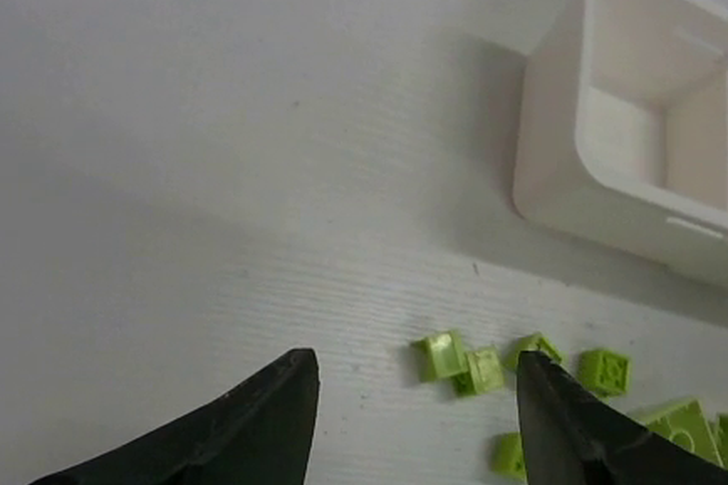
In a list sorted by decreasing x-coordinate, would an object exactly at the image centre come after or before the lime-green lego brick at (x=603, y=368)?

after

In a left-to-right scan of the image, is the white three-compartment tray at (x=688, y=141) met after or before the midpoint?

after

